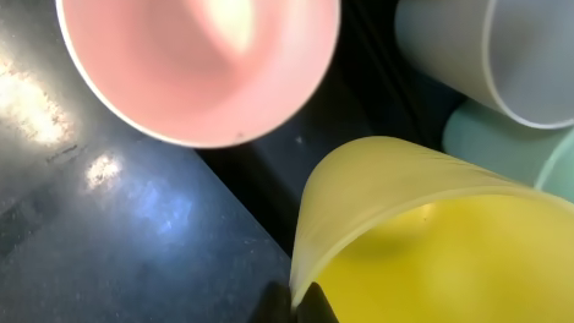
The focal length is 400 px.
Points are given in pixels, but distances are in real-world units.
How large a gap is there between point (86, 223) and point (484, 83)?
19.4 centimetres

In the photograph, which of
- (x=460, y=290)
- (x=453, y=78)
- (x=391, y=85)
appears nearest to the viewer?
(x=460, y=290)

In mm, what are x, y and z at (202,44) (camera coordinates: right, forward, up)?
(-39, 184, 53)

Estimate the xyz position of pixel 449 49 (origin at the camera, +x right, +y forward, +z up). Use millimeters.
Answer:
(65, 164, 45)

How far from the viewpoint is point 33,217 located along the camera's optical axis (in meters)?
0.194

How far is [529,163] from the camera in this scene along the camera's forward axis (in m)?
0.170

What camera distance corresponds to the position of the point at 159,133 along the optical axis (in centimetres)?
11.7

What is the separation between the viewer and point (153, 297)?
8.86 inches

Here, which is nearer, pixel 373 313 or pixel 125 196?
pixel 373 313

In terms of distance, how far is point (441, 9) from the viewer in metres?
0.167

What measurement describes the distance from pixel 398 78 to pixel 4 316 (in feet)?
0.830

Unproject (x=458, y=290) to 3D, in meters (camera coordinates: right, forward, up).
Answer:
(0.058, 0.133, -0.043)

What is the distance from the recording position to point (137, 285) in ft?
0.721

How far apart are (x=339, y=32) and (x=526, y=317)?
15.4cm

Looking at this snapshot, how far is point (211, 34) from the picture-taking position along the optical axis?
18.5 cm

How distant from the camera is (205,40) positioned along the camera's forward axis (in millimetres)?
184

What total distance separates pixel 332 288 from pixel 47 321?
173mm

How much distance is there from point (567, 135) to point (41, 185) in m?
0.235

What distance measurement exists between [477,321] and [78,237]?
7.40 inches

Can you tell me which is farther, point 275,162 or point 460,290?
point 275,162

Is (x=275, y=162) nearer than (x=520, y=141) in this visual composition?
No

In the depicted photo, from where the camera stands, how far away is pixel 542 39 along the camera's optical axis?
0.171m

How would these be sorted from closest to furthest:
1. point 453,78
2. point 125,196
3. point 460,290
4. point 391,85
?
point 460,290, point 453,78, point 125,196, point 391,85
